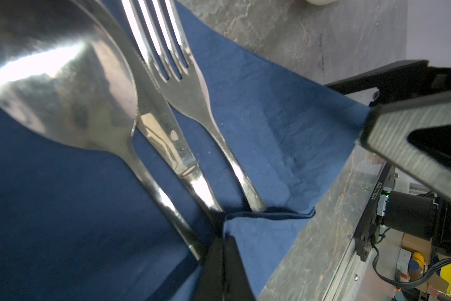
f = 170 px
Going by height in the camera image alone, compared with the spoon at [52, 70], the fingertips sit lower.
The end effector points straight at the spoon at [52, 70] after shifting 0.05 m left and 0.08 m up.
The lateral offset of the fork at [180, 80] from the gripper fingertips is 0.02 m left.
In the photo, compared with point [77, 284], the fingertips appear higher.
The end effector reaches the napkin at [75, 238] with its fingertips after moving 0.05 m left, 0.03 m up and 0.02 m back.
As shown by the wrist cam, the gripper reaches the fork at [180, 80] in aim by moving up.
